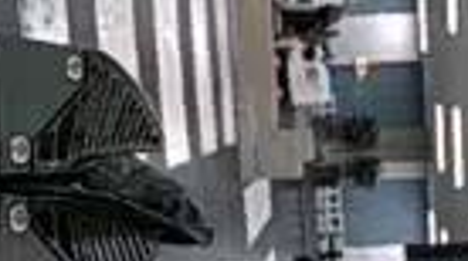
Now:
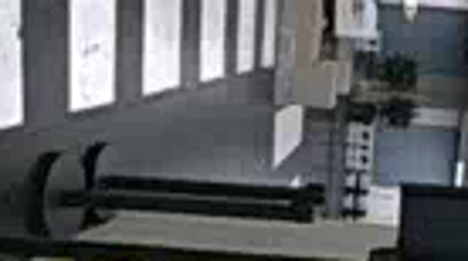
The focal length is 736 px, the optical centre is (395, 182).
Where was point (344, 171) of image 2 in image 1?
[317, 237]
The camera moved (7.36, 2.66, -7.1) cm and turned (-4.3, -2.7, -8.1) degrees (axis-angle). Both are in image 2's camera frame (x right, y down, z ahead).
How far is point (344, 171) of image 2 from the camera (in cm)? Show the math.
Match in image 1: (317, 237)
Lens distortion: small
Corrected for the turn = (317, 237) rotated by (4.3, 2.7, 8.1) degrees = (349, 173)
Parallax in x = 349 - 344 = 5 px, too small to triangulate
Estimated depth ≈ 1127.1 cm
